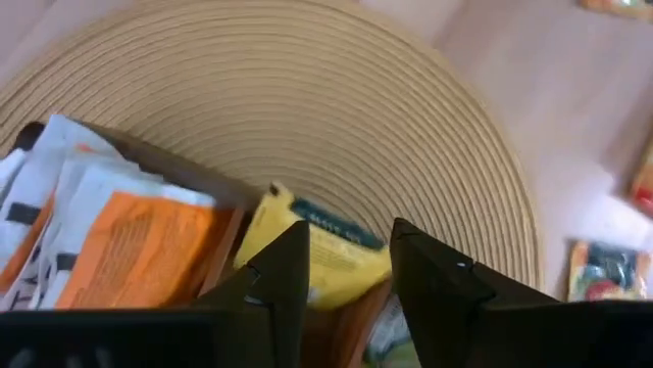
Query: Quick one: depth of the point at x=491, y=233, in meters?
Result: 0.223 m
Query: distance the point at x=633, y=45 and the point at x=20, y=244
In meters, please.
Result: 0.378 m
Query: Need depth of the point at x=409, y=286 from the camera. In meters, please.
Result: 0.088 m
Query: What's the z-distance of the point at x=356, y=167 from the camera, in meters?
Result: 0.208 m
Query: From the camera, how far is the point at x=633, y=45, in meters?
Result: 0.237 m
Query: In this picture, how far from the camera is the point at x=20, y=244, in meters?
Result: 0.131 m
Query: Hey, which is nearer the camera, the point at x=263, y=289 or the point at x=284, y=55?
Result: the point at x=263, y=289
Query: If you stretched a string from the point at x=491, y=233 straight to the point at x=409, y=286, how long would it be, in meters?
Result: 0.161 m
